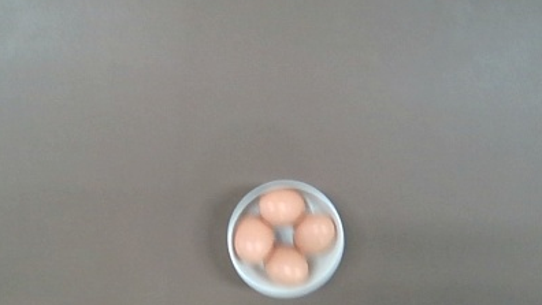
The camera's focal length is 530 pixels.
Measured across, the white bowl comes to 12.1 cm.
For the brown egg near 288,266, the width is 4.1 cm.
In the real scene, the white bowl near 323,263 and the brown egg near 288,266 are separated by 4.7 cm, point to point.
